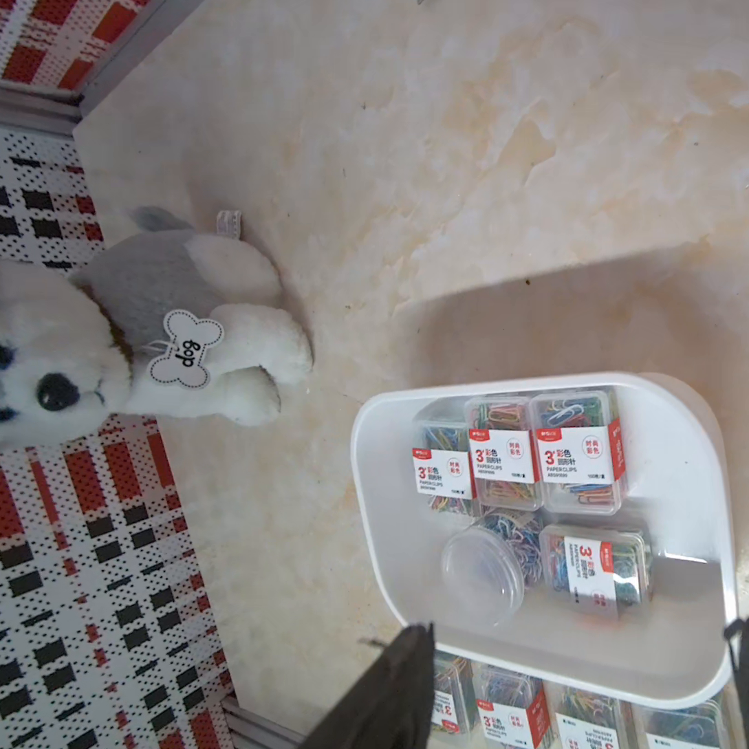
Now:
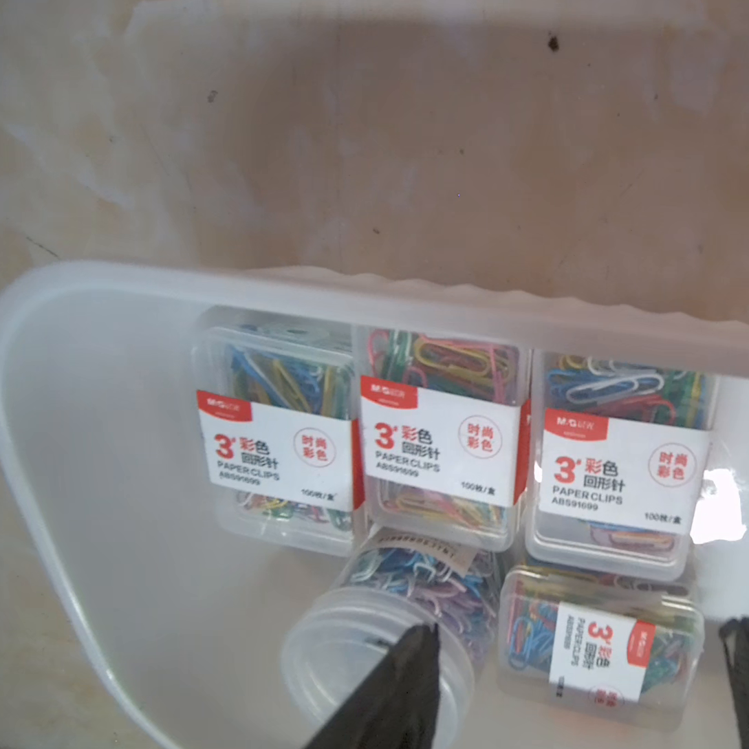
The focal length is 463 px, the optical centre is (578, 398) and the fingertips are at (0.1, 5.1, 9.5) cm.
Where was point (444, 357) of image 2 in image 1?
[500, 416]
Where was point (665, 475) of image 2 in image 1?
[591, 452]
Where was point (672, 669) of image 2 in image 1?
[632, 581]
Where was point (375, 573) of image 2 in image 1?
[480, 525]
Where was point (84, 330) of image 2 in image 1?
[379, 424]
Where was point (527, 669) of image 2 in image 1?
[561, 588]
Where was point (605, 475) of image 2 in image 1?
[566, 457]
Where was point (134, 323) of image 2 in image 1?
[393, 420]
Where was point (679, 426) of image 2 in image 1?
[591, 426]
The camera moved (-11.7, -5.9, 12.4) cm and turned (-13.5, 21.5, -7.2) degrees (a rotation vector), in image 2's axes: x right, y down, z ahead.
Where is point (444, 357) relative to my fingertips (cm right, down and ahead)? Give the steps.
Match in image 1: (500, 416)
Lens distortion: small
With the camera's turn undone = (500, 416) rotated by (13.5, -21.5, 7.2) degrees = (300, 275)
Disparity in x = 300 - 444 = -144 px
Pixels from centre = 300 - 578 = -278 px
Depth = (focal length · move right - pixels from centre · move ahead) / disparity = (463 · (-11.7) - (-278) · 12.4) / (-144) = (-5417.1 - (-3447.2)) / (-144) = -1969.9 / (-144) = 13.7 cm
Right of the camera = (x - centre x) · depth / focal length = (444 - 578) · 13.7 / 463 = -4.0 cm
Down from the camera = (y - centre y) · depth / focal length = (357 - 398) · 13.7 / 463 = -1.2 cm
From the fingertips = (right, down, depth) - fingertips = (-4.0, -1.2, 13.7) - (0.1, 5.1, 9.5) = (-4.1, -6.3, 4.2) cm
Is that point where the fingertips would close? no
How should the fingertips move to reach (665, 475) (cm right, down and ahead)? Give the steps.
Match in image 1: (591, 452)
Lens distortion: small
With the camera's turn undone = (591, 452) rotated by (13.5, -21.5, 7.2) degrees = (410, 331)
Disparity in x = 410 - 665 = -255 px
Pixels from centre = 410 - 578 = -168 px
Depth = (focal length · move right - pixels from centre · move ahead) / disparity = (463 · (-11.7) - (-168) · 12.4) / (-255) = (-5417.1 - (-2083.2)) / (-255) = -3333.9 / (-255) = 13.1 cm
Right of the camera ≈ 2.5 cm
Down from the camera ≈ 2.0 cm
From the fingertips = (right, down, depth) - fingertips = (2.5, 2.0, 13.1) - (0.1, 5.1, 9.5) = (2.4, -3.1, 3.6) cm
Is that point where the fingertips would close? no
